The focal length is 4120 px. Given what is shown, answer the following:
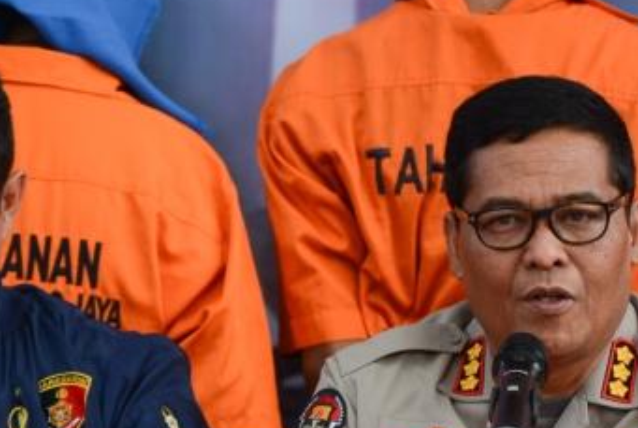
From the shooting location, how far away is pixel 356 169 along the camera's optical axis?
685 cm

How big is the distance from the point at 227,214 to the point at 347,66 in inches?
13.0

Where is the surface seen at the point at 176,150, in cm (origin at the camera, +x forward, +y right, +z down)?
(696, -24, -11)

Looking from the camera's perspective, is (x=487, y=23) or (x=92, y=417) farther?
(x=487, y=23)

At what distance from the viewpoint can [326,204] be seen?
22.7 ft

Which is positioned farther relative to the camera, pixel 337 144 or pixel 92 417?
pixel 337 144

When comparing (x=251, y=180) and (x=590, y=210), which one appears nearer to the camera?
(x=590, y=210)

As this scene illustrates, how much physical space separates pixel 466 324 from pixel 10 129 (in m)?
0.73

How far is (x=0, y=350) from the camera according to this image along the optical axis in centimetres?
588

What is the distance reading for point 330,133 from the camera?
688cm

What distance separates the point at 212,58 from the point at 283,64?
0.14 meters

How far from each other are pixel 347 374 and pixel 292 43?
6.71ft

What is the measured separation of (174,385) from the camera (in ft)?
19.6

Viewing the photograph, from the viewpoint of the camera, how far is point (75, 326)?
603 cm

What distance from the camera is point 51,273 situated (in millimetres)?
6741

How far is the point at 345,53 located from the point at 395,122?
0.69ft

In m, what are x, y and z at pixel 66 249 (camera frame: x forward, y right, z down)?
(6.75, -0.41, 0.06)

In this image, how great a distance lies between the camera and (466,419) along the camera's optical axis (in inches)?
232

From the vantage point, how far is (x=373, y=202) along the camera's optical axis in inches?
269

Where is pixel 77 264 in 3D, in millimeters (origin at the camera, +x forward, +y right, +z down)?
(6748, -395, 83)

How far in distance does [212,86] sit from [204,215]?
1096mm
